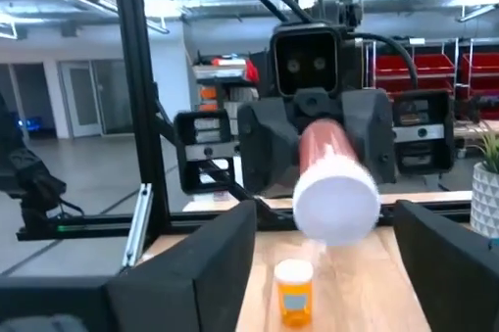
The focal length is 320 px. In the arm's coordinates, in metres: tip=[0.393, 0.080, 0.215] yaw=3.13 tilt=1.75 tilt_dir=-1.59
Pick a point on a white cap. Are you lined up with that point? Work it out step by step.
White cap: pixel (336, 207)
Spot straight below the gripper: (324, 211)
Gap right in the picture ≈ 0.002 m
Gap up in the picture ≈ -0.015 m
Picture right, in the arm's axes = (cos(yaw), sin(yaw)) = (cos(3.13), sin(3.13)) = (-1.000, 0.012)
Picture up, in the arm's axes = (-sin(yaw), cos(yaw)) = (-0.012, -1.000)
Move = gap right × picture right + gap up × picture up = 0.002 × (-1.000, 0.012) + (-0.015) × (-0.012, -1.000) = (-0.002, 0.015) m
Goal = tip + move = (0.393, 0.080) + (-0.002, 0.015) = (0.391, 0.095) m
Distance to move = √((-0.002)² + 0.015²) = 0.015 m
Lined up (within 0.02 m)? 0.015 < 0.02, so yes
